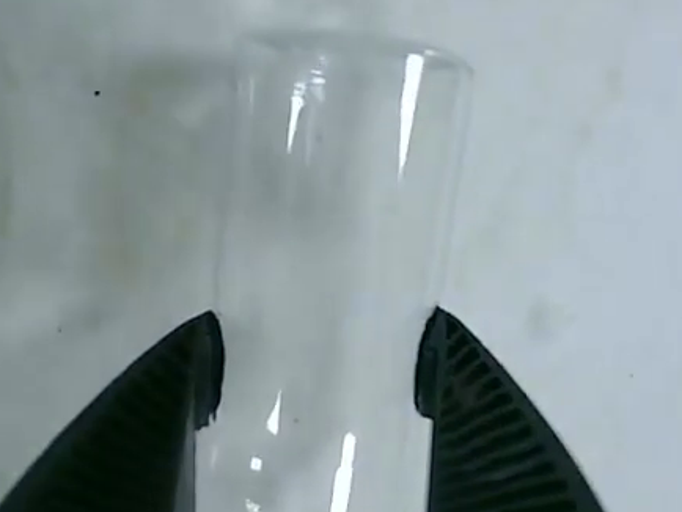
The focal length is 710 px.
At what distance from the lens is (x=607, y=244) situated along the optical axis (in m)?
0.154

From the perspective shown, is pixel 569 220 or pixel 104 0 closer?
pixel 104 0

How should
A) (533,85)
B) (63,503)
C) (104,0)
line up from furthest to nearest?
(533,85)
(104,0)
(63,503)

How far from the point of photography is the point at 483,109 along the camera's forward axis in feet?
0.463

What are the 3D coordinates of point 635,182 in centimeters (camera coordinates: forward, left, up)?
(15.4, -6.4, 1.6)

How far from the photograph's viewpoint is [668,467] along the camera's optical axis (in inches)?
6.61

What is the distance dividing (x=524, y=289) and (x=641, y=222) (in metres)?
0.031

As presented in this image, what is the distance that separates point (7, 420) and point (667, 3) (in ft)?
0.501

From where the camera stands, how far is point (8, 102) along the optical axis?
117 millimetres

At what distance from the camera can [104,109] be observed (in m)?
0.121

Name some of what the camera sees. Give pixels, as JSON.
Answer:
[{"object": "clear uncapped bottle", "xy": [335, 236]}]

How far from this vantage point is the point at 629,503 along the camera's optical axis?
0.166m

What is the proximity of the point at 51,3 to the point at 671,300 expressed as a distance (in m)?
0.140

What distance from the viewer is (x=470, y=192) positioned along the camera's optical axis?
0.143m

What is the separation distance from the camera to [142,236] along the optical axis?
126 millimetres

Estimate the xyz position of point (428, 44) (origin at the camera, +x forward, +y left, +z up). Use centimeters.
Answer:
(13.6, -1.7, 4.0)
